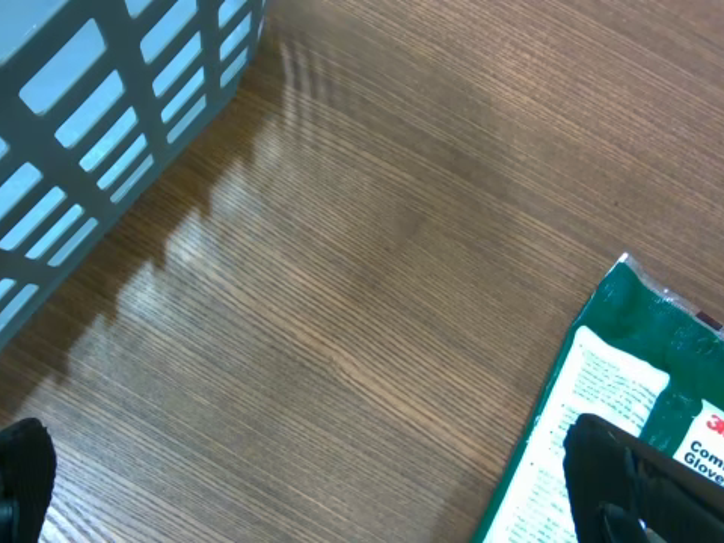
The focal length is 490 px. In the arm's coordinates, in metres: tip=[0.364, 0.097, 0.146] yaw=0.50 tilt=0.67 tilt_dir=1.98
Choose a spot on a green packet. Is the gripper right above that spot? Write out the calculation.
Green packet: at (656, 370)
Going straight down, the gripper lands at: (286, 403)
Offset right in the picture ≈ 0.197 m
Offset up in the picture ≈ 0.018 m
Picture right, in the arm's axes = (cos(yaw), sin(yaw)) = (cos(0.50), sin(0.50)) = (0.878, 0.479)
Picture up, in the arm's axes = (-sin(yaw), cos(yaw)) = (-0.479, 0.878)
Move = offset right × picture right + offset up × picture up = 0.197 × (0.878, 0.479) + 0.018 × (-0.479, 0.878) = (0.164, 0.110) m
New position = tip + move = (0.364, 0.097) + (0.164, 0.110) = (0.528, 0.207) m
Length of the move = √(0.164² + 0.110²) = 0.197 m
Lined up (within 0.02 m)? 0.197 ≥ 0.02, so no
